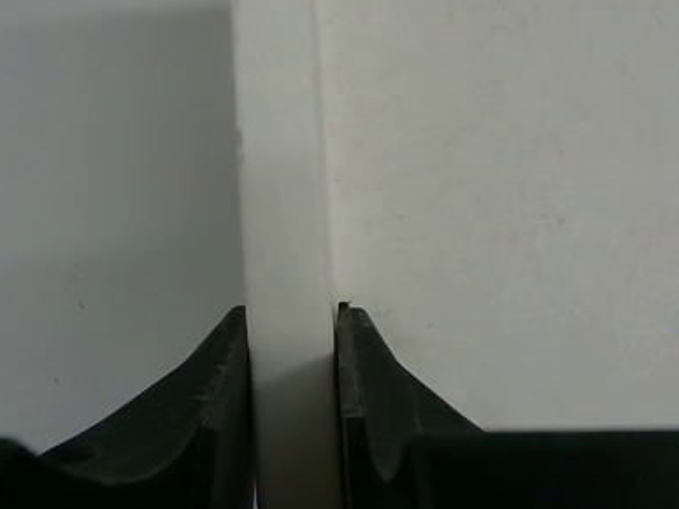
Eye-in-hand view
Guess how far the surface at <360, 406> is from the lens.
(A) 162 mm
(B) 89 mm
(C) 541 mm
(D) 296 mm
(B) 89 mm
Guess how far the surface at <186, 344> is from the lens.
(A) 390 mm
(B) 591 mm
(A) 390 mm
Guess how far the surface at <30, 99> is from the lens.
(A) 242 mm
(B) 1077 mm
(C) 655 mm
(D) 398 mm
(D) 398 mm
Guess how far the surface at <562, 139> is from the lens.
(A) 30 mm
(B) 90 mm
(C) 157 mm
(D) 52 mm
(C) 157 mm
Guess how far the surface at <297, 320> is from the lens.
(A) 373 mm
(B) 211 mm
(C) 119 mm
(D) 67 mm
(C) 119 mm
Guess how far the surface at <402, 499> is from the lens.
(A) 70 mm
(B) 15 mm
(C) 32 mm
(C) 32 mm
